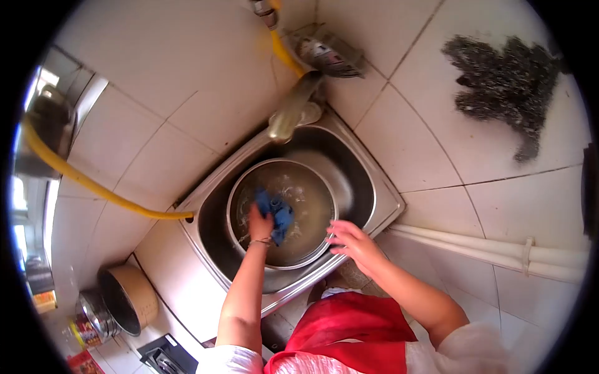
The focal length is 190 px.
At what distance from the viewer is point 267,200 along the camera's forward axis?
53.2 centimetres

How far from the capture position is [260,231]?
1.507ft

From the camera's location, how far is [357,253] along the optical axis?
1.162 ft

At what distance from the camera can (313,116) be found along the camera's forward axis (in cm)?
37.9

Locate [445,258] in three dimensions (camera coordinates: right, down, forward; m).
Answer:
(0.482, 0.230, 0.500)

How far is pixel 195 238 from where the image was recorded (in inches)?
17.43

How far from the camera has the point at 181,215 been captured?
17.28 inches

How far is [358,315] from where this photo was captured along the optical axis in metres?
0.48

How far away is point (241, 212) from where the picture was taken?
1.722ft

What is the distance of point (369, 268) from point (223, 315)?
0.986ft

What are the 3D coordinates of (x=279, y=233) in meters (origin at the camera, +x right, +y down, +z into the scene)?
(-0.068, 0.113, 0.506)

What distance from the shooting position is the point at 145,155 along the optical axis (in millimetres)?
353

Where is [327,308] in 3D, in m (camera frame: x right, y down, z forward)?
(0.074, 0.392, 0.555)
